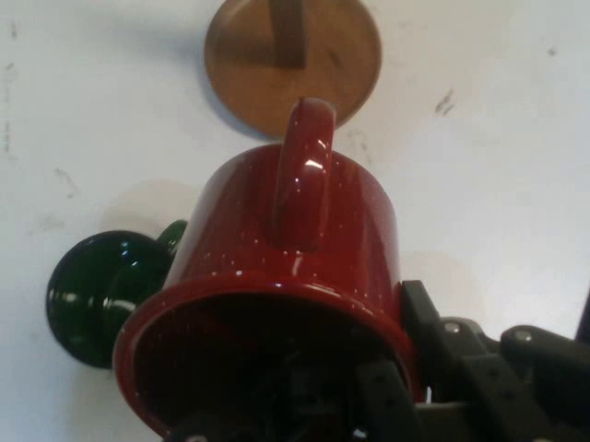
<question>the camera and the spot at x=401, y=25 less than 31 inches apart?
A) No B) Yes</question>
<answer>B</answer>
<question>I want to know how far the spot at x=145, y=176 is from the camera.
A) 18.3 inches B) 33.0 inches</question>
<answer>A</answer>
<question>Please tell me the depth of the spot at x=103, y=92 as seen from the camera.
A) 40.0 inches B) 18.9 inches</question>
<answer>B</answer>
